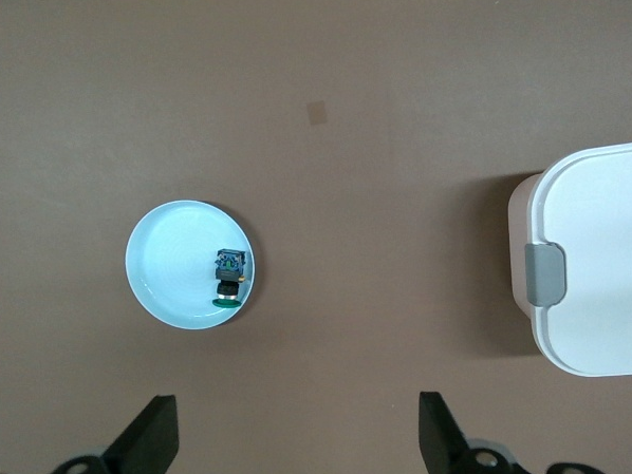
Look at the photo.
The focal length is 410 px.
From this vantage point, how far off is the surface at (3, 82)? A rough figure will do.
23 inches
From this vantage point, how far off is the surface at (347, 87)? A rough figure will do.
21 inches
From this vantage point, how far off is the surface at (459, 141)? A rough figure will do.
21 inches
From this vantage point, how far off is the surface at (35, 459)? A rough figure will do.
26 inches
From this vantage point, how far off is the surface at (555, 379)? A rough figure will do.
22 inches
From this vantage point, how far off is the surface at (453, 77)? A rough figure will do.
21 inches
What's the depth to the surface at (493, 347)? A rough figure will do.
22 inches
